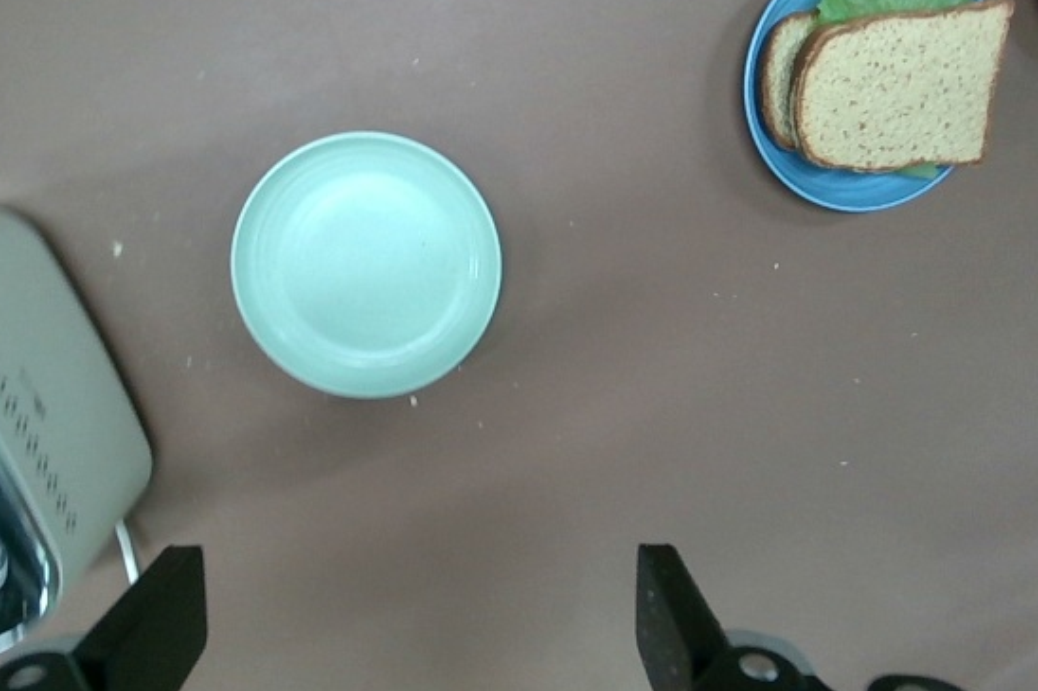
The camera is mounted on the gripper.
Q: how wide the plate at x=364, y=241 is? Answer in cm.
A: I'd say 20.0 cm.
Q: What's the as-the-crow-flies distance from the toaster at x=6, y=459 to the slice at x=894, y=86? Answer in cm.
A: I get 61.3 cm.
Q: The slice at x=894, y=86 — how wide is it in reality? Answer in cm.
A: Roughly 13.9 cm.
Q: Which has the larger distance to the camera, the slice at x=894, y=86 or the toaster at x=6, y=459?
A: It's the slice.
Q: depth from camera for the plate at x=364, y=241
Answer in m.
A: Maybe 0.557 m.
